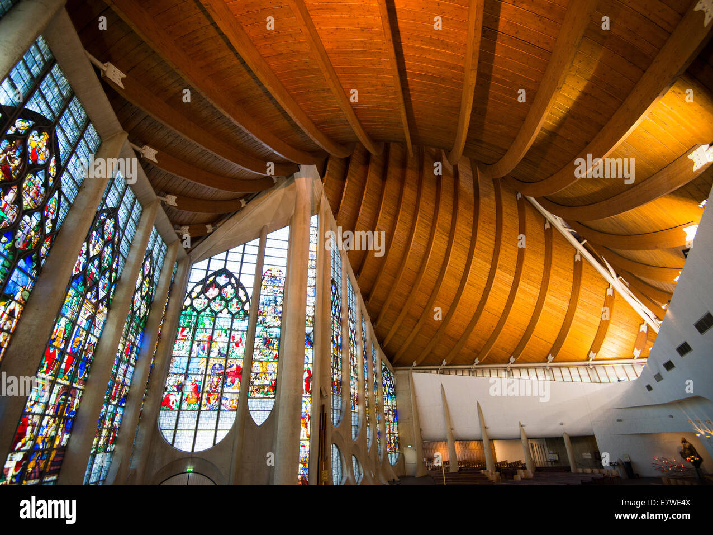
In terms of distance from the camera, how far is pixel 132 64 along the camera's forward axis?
24.3ft

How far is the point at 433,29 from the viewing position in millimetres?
7839

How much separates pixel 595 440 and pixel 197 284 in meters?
22.6

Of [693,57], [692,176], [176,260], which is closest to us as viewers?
[693,57]

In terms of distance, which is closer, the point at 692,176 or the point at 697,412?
the point at 692,176

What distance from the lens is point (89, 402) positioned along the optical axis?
797 centimetres

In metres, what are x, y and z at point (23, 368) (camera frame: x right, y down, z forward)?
(-5.18, 1.56, 5.55)

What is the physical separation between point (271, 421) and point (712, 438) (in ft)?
41.0

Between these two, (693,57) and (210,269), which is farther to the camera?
(210,269)

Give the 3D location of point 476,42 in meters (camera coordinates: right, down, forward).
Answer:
(2.27, -4.25, 6.79)

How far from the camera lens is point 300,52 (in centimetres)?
838

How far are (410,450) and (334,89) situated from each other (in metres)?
21.8

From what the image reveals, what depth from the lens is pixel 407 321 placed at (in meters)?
22.6

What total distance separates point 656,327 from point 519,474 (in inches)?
369

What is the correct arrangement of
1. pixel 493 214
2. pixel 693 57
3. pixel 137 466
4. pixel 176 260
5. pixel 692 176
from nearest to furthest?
1. pixel 693 57
2. pixel 692 176
3. pixel 137 466
4. pixel 176 260
5. pixel 493 214

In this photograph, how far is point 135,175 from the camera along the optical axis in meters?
9.15

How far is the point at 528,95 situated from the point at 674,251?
5809mm

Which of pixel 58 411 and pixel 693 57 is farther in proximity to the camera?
pixel 58 411

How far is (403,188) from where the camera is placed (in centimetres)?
1681

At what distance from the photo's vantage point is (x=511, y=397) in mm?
21060

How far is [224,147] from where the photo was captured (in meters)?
9.83

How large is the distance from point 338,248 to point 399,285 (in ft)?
15.9

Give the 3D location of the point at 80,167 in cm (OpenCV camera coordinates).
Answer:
(-558, -201, 722)
